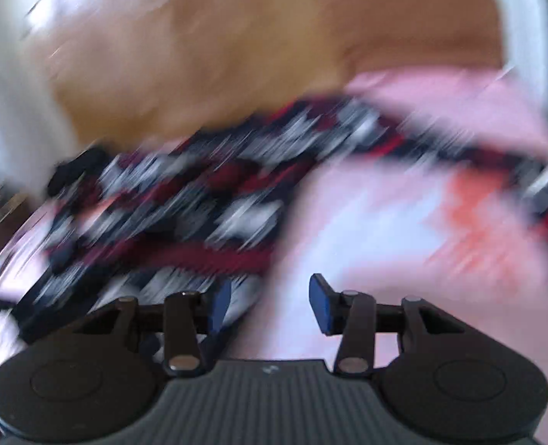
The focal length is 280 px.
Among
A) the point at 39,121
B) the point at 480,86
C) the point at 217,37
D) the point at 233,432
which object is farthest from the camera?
the point at 39,121

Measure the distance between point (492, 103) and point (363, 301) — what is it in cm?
36.4

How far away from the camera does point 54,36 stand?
43.5cm

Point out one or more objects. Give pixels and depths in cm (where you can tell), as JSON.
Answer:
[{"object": "sheet", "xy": [390, 215], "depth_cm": 19.9}, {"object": "sweater", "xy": [182, 211]}]

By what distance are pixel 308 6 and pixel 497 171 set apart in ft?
1.20

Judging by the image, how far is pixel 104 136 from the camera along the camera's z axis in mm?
634

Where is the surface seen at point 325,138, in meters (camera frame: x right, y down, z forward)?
(0.060, -0.098, 0.321)

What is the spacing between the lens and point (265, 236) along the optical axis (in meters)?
0.23

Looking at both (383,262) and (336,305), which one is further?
(383,262)

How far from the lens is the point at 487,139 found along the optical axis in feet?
0.74

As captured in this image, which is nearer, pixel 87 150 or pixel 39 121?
pixel 87 150

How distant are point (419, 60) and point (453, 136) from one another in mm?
208

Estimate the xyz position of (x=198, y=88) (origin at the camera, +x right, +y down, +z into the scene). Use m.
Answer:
(-0.148, -0.262, 0.500)

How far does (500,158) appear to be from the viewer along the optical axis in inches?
7.83

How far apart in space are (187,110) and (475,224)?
545 mm

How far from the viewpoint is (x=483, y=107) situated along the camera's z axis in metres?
0.27

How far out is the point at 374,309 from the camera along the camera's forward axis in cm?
8.3

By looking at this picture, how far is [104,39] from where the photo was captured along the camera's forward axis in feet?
1.45
